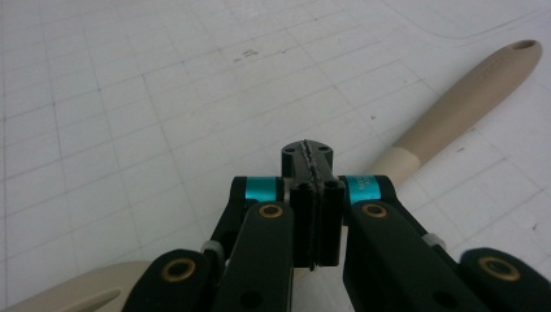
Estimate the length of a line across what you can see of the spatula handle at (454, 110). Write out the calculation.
Actual span ≈ 2.2 cm
Edge pixels: (442, 95), (469, 128)
Span in pixels = √((469 - 442)² + (128 - 95)²) = 43 px
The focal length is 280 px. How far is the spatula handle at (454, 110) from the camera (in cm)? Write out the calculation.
Depth = focal length · actual span / span in pixels = 280 · 2.2 / 43 = 14.3 cm
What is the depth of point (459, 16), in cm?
19.7
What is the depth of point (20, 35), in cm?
18.2
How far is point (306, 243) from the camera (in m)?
0.076
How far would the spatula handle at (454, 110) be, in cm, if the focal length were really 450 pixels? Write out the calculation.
Depth = focal length · actual span / span in pixels = 450 · 2.2 / 43 = 23.0 cm
